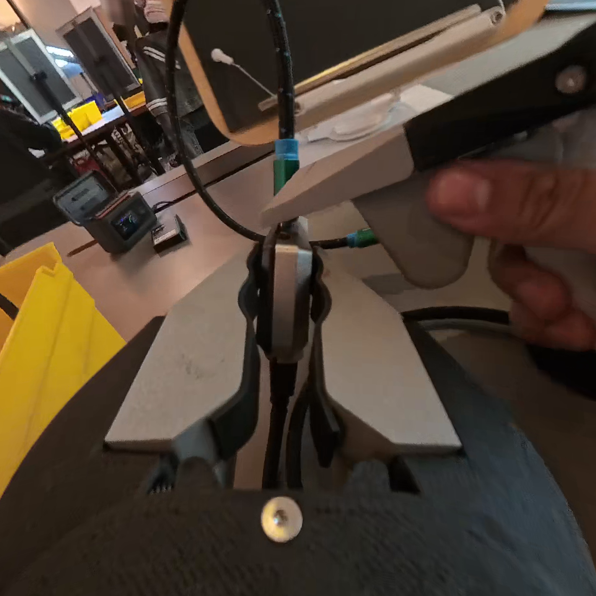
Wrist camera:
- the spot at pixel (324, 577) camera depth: 4.6cm
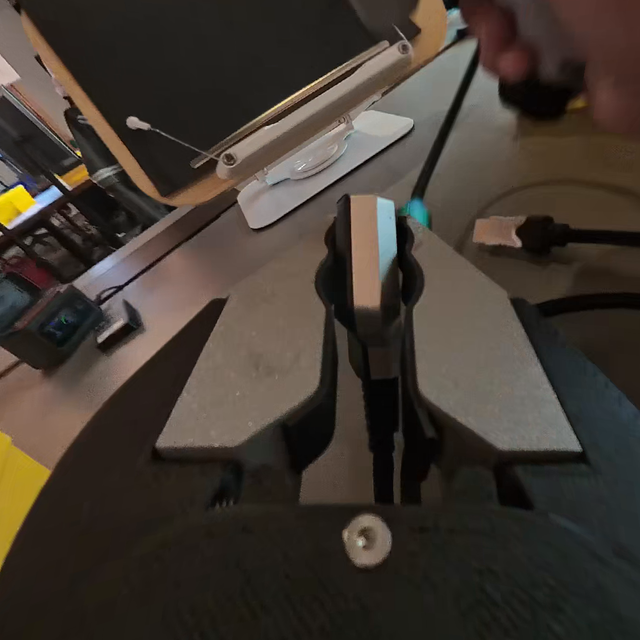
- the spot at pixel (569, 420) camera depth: 6.7cm
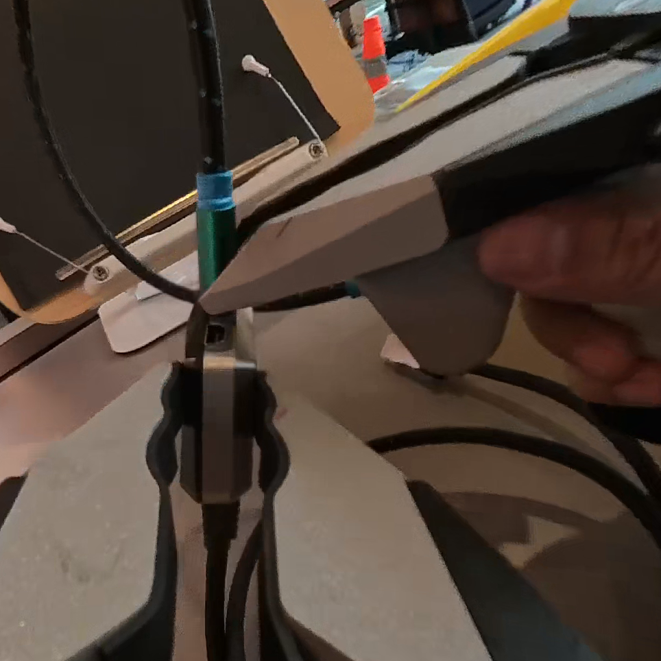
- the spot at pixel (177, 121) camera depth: 44.6cm
